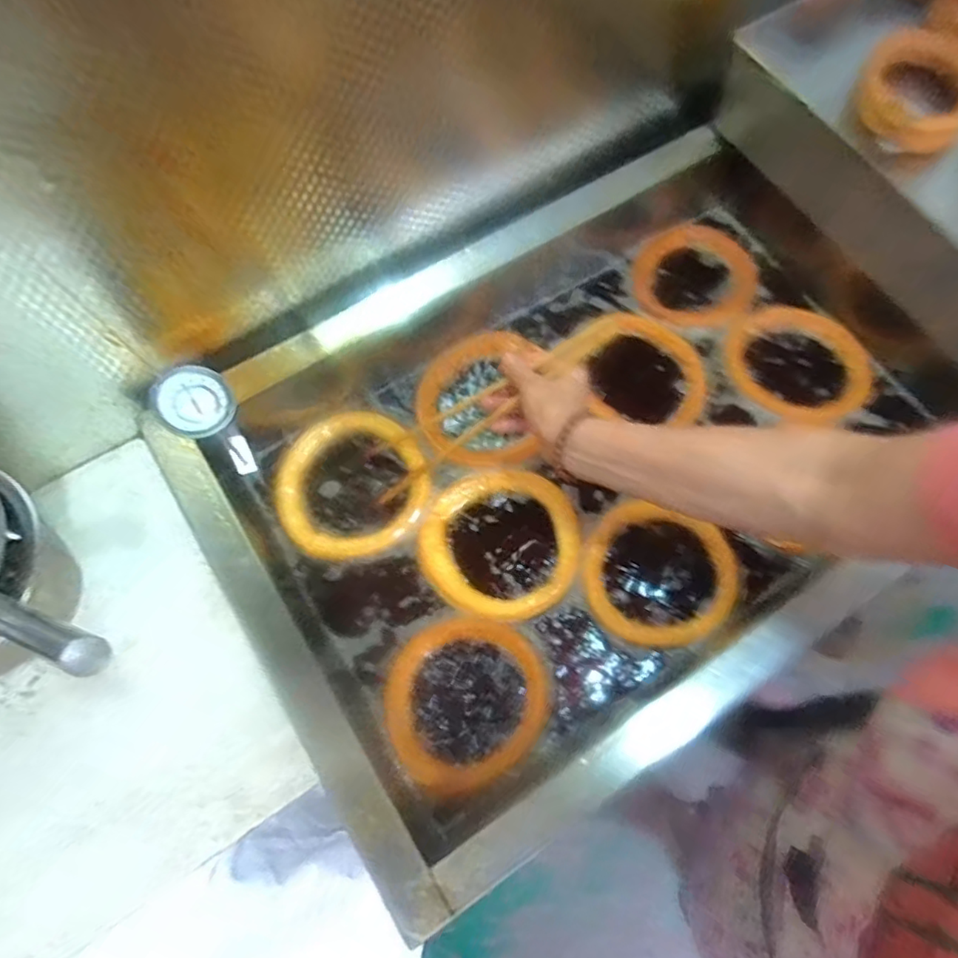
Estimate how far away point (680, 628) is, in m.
0.65
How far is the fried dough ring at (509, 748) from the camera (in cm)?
60.0
